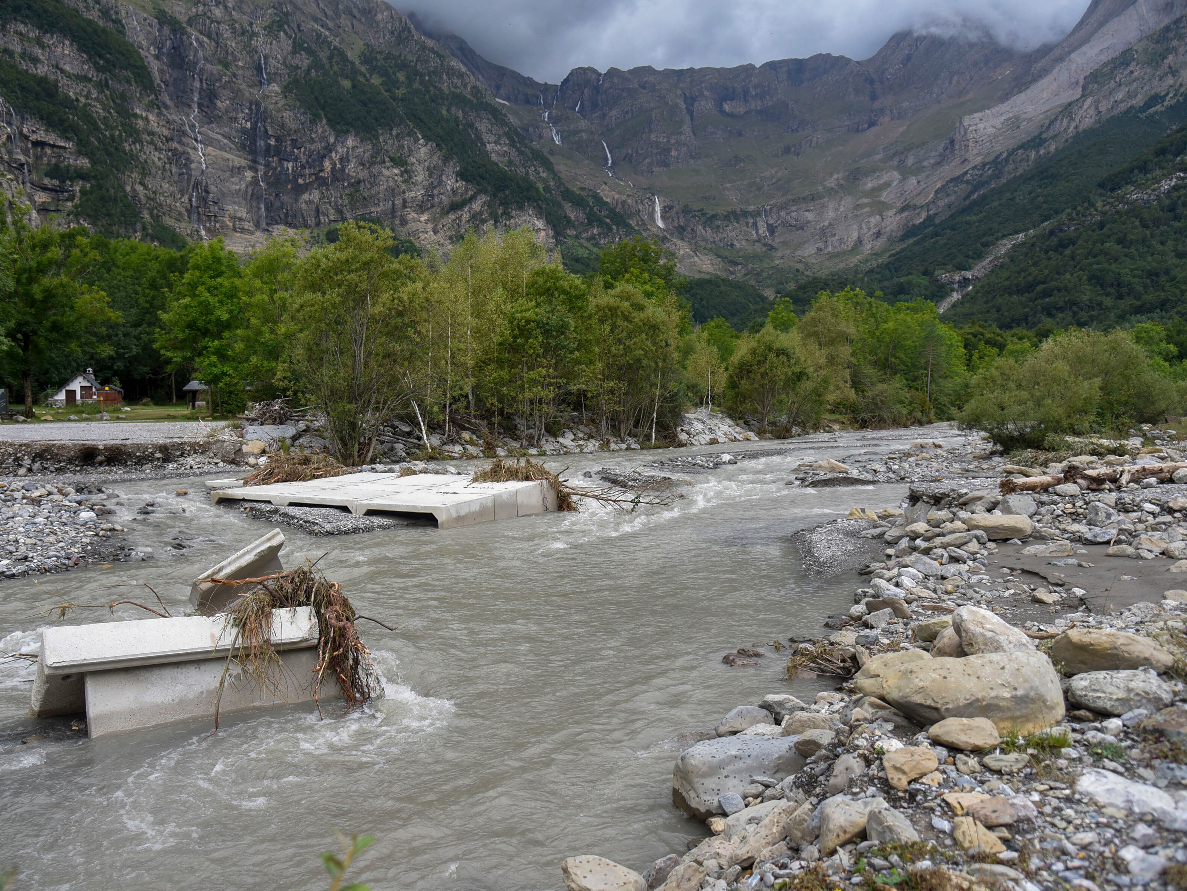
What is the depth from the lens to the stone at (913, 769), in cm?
361.7
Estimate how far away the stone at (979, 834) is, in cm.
306.4
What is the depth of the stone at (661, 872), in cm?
398.8
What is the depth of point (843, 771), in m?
3.92
